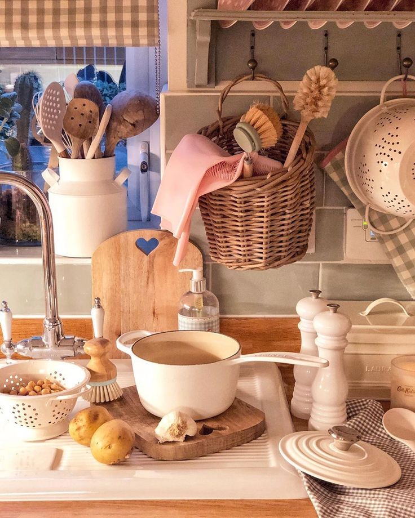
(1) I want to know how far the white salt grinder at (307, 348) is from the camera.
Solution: 5.9 feet
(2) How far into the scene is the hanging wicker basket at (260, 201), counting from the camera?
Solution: 5.6 feet
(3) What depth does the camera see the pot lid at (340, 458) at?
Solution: 5.2 feet
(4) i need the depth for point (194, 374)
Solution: 5.4 feet
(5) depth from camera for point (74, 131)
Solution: 6.2 feet
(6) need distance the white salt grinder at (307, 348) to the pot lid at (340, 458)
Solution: 0.9 feet
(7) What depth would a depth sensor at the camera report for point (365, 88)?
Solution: 6.2 feet
